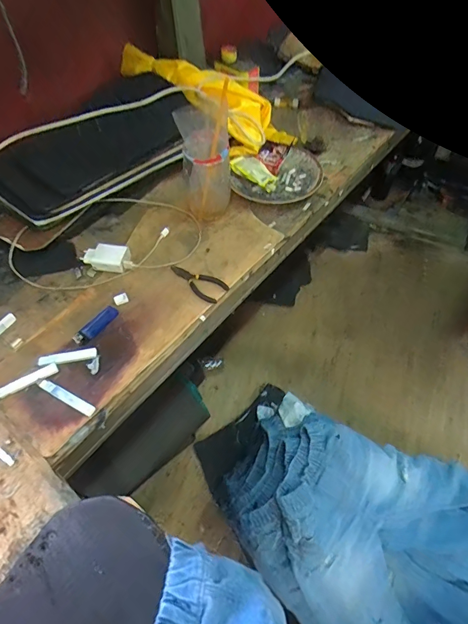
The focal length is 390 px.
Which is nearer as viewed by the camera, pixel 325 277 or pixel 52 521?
pixel 52 521

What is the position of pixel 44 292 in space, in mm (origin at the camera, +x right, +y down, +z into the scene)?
(-323, -33, 663)

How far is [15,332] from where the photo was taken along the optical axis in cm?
61.3

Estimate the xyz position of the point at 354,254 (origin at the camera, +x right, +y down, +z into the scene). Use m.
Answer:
(0.543, -0.259, 1.756)

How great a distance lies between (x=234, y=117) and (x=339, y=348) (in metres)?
0.96

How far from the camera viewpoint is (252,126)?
0.85m

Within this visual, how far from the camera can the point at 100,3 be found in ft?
2.71

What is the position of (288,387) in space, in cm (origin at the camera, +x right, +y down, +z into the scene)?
(19.6, 27.3, 140.6)

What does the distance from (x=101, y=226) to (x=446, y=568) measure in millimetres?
1142

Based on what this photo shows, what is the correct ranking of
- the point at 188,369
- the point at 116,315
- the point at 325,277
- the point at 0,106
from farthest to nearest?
the point at 325,277, the point at 188,369, the point at 0,106, the point at 116,315

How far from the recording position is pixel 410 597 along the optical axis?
0.93 meters

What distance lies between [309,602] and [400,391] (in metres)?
0.78

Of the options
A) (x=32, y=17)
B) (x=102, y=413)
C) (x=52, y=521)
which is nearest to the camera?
(x=52, y=521)

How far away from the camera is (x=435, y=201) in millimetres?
1861

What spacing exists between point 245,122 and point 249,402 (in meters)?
0.90

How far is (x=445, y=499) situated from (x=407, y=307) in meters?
0.80

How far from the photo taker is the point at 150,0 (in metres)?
0.88

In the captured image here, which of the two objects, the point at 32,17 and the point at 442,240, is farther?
the point at 442,240

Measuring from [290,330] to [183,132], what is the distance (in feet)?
3.19

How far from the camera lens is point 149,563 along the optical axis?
42.1cm

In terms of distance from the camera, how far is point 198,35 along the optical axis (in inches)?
37.19

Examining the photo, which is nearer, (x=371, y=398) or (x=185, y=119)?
(x=185, y=119)

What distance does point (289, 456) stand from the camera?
0.95m
